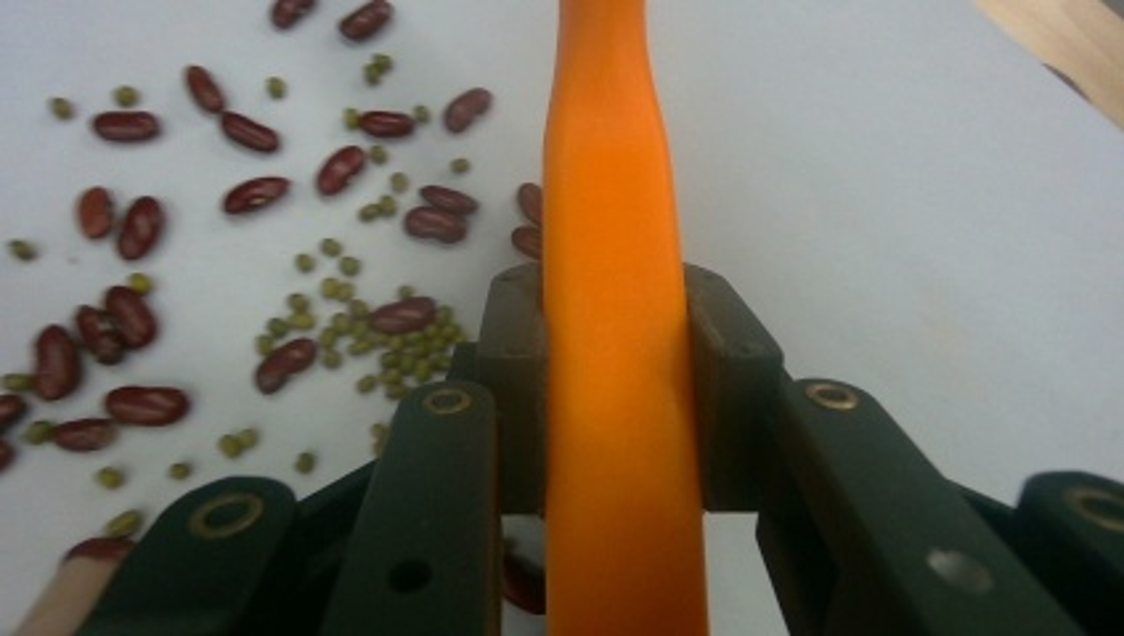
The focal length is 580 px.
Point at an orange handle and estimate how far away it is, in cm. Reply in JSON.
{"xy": [626, 576], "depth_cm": 7.1}
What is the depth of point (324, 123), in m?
0.157
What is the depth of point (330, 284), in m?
0.142
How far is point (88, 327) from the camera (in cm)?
12.8
